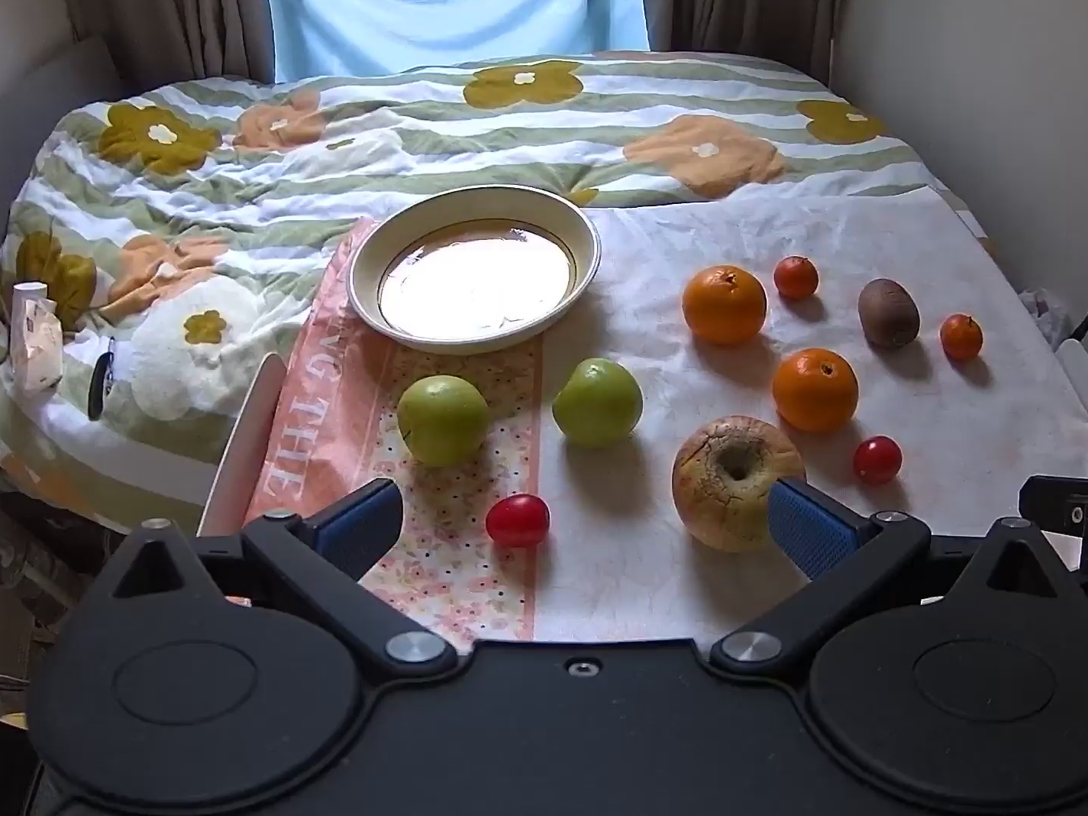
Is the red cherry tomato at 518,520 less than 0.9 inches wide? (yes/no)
no

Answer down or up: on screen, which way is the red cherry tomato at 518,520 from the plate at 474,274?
down

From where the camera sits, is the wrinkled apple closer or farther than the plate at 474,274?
closer

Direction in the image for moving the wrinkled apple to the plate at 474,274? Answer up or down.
up

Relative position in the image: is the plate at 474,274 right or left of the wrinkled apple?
left

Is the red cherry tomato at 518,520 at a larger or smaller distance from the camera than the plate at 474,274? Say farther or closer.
closer

